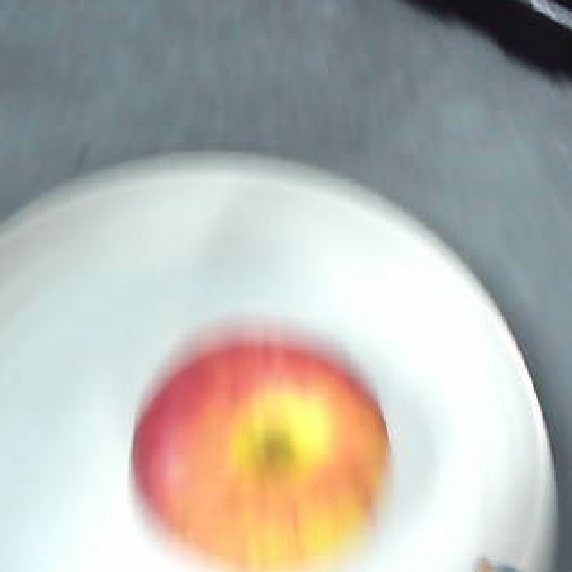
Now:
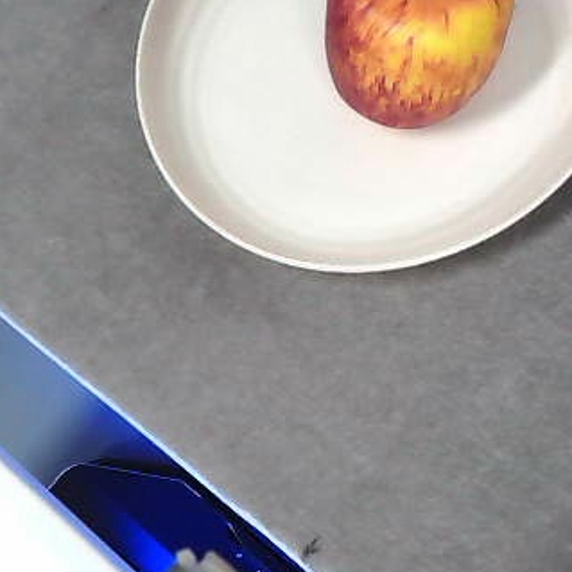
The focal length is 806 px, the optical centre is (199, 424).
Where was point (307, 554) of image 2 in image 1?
out of view
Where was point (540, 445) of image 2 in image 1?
out of view
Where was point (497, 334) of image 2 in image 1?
out of view
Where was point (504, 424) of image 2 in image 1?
out of view
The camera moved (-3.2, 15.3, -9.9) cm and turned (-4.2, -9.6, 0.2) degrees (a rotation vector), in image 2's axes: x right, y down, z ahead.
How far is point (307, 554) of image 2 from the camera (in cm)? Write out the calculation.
In image 1: out of view, so can't triangulate
Depth ≈ 33.3 cm
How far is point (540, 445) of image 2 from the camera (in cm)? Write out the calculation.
In image 1: out of view, so can't triangulate
Depth ≈ 31.7 cm
